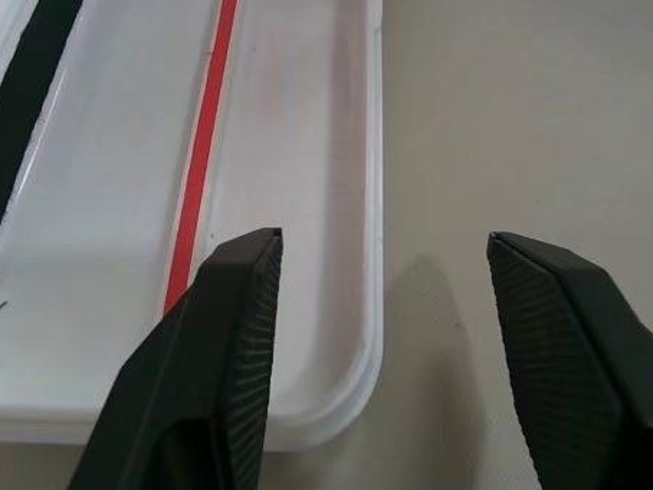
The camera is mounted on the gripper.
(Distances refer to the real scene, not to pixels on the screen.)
Q1. how far is it the spot at (38, 5) to the spot at (320, 112)
Tell me briefly.
A1. About 73 millimeters.

Q2. What's the distance from my viewpoint to the spot at (38, 5)? Tell me briefly.
A2. The depth is 134 millimeters.

Q3. Would you say the spot at (33, 119) or the spot at (311, 477) is farther from the camera? Tell me briefly.
A3. Looks like the spot at (33, 119).

Q4. what is distance of the spot at (82, 325) to the camera
Tell me briefly.
A4. It's about 118 millimeters away.

